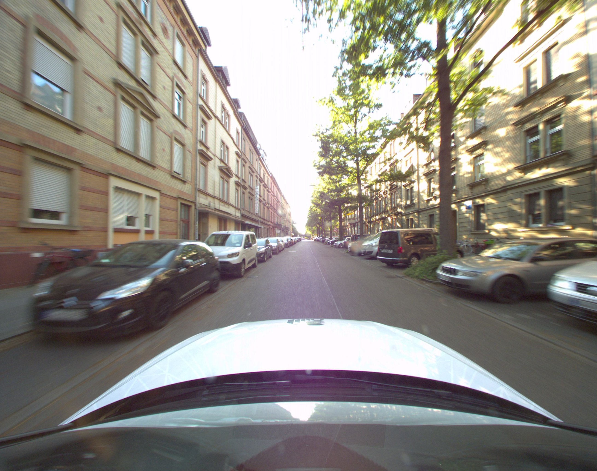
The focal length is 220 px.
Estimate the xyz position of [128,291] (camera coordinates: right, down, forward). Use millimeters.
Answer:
(-2695, 878, 3465)

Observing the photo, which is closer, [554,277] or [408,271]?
[554,277]

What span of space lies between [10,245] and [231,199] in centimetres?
1776

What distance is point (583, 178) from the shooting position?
9.58 m

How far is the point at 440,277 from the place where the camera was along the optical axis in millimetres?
6039

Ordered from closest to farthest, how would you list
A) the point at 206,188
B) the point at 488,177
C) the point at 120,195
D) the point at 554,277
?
the point at 554,277, the point at 120,195, the point at 488,177, the point at 206,188

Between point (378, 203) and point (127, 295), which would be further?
point (378, 203)

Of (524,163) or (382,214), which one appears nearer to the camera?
(524,163)

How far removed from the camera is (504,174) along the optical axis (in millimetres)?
13570

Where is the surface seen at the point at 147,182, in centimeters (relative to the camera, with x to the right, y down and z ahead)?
(-767, -255, 1104)

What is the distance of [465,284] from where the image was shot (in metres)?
5.30

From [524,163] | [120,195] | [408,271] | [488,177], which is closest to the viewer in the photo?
[408,271]

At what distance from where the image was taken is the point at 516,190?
41.5 feet

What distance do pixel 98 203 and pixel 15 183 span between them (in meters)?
2.46

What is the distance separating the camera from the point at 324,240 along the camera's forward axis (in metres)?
55.0

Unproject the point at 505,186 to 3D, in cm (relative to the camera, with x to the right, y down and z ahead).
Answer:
(1194, -278, 1317)

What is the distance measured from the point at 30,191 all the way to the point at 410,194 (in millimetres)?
28071

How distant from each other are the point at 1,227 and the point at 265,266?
335 inches

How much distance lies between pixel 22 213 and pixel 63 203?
129 cm

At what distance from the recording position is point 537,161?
445 inches

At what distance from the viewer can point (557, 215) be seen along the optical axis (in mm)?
10782

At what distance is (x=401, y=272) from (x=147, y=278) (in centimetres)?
856

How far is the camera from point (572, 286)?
3.62 m
